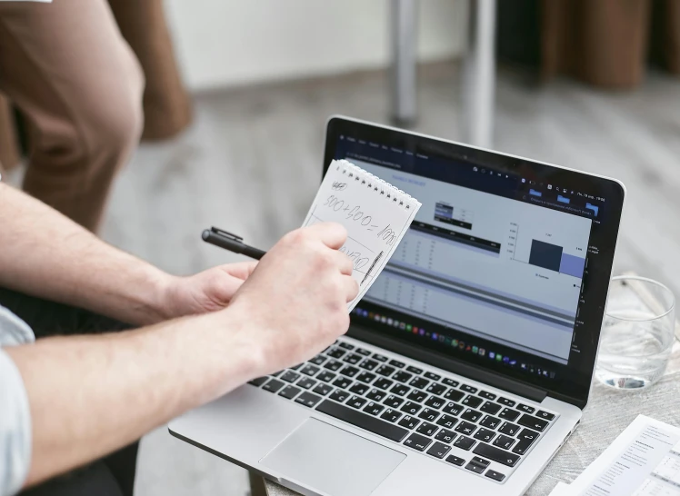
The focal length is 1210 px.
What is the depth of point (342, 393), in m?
1.056
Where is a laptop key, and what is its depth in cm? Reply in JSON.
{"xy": [363, 421], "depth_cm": 102.0}
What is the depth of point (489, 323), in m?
1.059
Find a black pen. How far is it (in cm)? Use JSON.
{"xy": [231, 243], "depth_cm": 108.6}
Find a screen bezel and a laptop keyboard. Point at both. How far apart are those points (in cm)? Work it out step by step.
Screen bezel: pixel (508, 165), depth ≈ 102.1 cm
Laptop keyboard: pixel (416, 408), depth ≈ 102.7 cm
Difference across the image ≈ 21.9 cm
Depth difference = 102.7 − 102.1 = 0.6 cm
Distance = √(difference across the image² + depth difference²) = √(21.9² + 0.6²) = 21.9 cm
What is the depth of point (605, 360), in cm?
106.8
